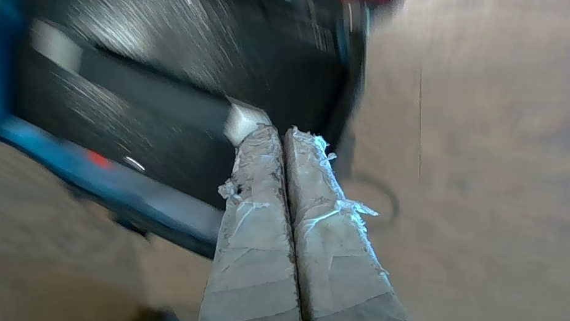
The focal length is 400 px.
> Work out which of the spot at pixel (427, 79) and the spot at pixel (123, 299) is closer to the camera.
The spot at pixel (427, 79).
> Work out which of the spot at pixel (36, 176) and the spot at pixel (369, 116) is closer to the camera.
The spot at pixel (369, 116).
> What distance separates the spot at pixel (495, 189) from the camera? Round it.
40 centimetres.
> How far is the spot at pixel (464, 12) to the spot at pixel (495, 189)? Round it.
17 centimetres.
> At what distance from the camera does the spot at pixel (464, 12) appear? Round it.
35 centimetres.
